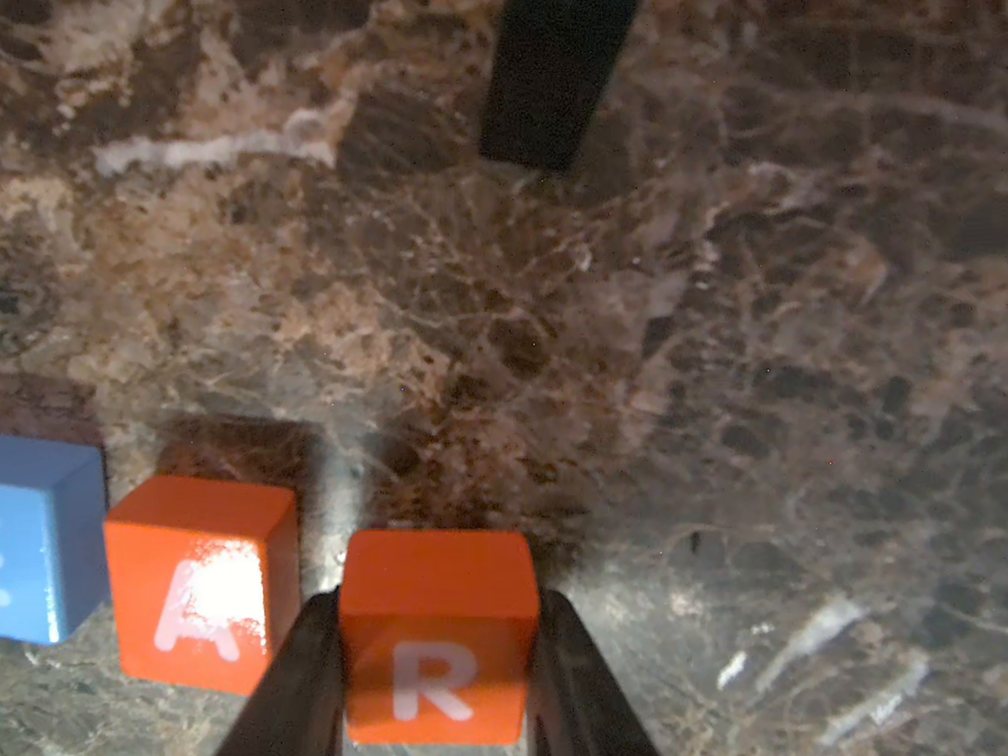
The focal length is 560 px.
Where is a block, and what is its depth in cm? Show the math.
Position in the image: (436, 590)
Opposite edges: (343, 637), (534, 637)
Span in the image = 534 - 343 = 191 px
Real span ≈ 2.8 cm
Depth = focal length · real span / span in the image = 560 · 2.8 / 191 = 8.2 cm
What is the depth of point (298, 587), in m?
0.11
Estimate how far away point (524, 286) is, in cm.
9.2
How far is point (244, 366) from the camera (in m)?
0.10
